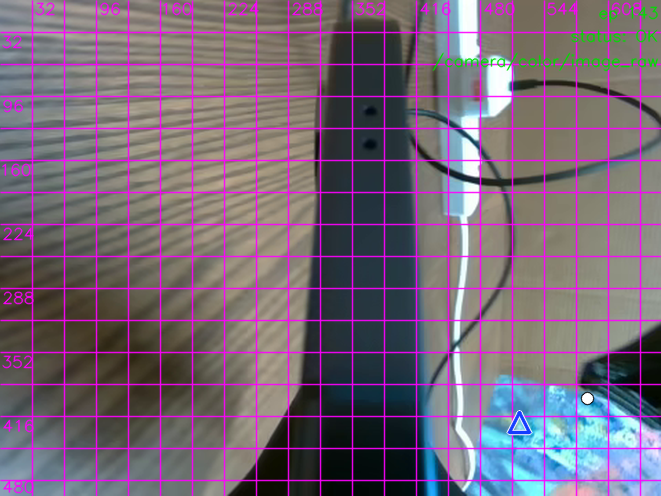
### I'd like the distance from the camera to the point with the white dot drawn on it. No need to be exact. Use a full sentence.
The camera is separated from the point with the white dot drawn on it by 90 centimeters.

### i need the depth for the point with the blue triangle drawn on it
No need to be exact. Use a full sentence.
The point with the blue triangle drawn on it is at a depth of 98 centimeters.

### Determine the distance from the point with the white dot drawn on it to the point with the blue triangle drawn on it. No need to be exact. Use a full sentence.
As the crow flies, the point with the white dot drawn on it to the point with the blue triangle drawn on it is 15 centimeters.

